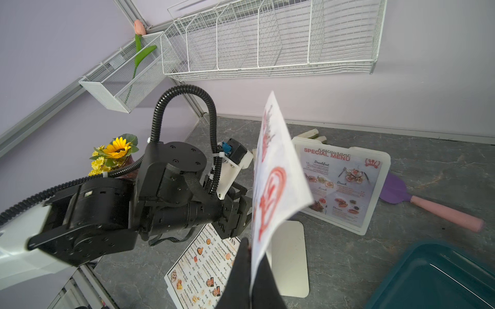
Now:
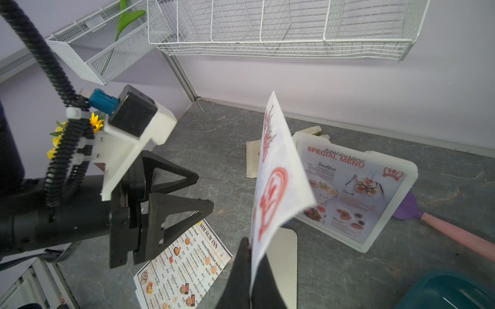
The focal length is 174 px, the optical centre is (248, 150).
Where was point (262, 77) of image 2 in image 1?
[261, 91]
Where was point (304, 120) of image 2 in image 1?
[303, 124]
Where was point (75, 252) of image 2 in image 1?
[109, 261]
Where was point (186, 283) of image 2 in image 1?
[210, 277]
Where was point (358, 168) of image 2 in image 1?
[346, 161]
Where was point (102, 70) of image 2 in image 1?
[126, 100]
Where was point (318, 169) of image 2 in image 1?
[315, 166]
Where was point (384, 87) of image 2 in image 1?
[368, 90]
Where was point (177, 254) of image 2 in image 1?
[200, 253]
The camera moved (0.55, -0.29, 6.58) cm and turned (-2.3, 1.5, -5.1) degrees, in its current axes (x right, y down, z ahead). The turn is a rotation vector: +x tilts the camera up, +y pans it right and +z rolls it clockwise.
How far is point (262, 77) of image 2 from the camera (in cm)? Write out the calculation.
Match in image 1: (261, 91)
Lens distortion: small, but non-square pixels can throw off triangulation
Depth by eye ≈ 56.5 cm
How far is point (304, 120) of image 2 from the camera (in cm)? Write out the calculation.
Match in image 1: (303, 124)
Lens distortion: small
Without the rotation = (303, 124) rotated by (2.3, -1.5, 5.1) degrees = (301, 122)
Shift in x = 301 - 304 = -3 px, too small to triangulate
Depth by eye ≈ 58.2 cm
